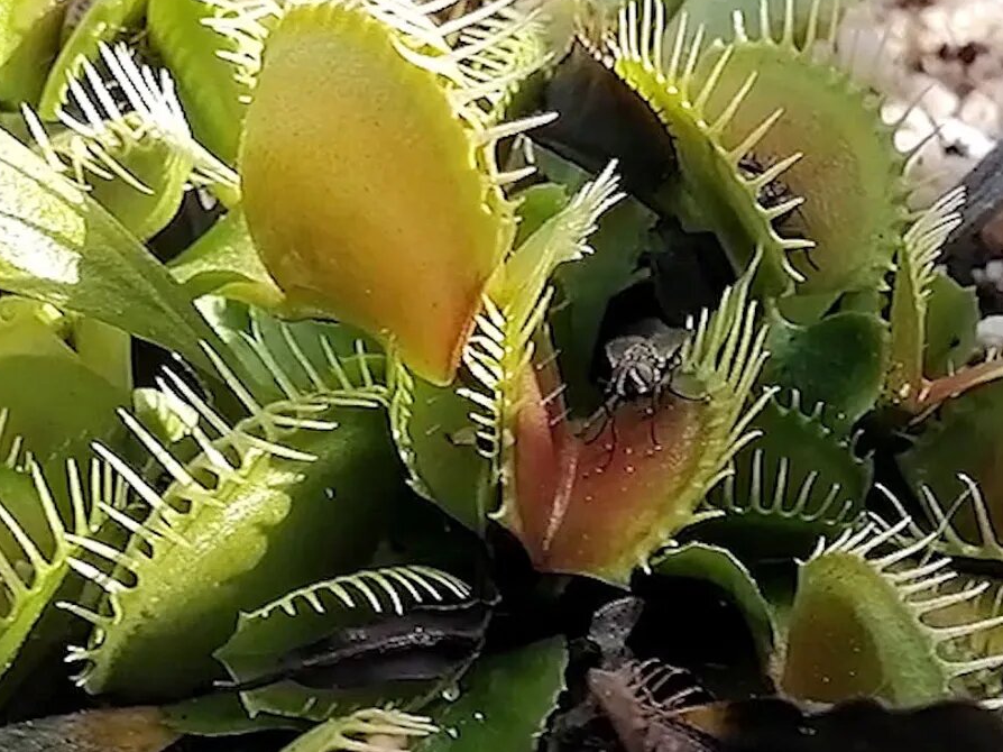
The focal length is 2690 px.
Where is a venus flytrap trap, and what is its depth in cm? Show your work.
Position in the image: (233, 528)
Edges: (79, 680), (377, 384)
Apparent span = √((377 - 79)² + (680 - 384)²) = 420 px
Physical span ≈ 2.1 cm
Distance from the camera = focal length · physical span / apparent span = 2690 · 2.1 / 420 = 13.4 cm
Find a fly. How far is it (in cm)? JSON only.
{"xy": [642, 373], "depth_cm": 13.6}
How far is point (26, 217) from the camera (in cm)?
14.0
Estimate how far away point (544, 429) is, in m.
0.136
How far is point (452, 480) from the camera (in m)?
0.138
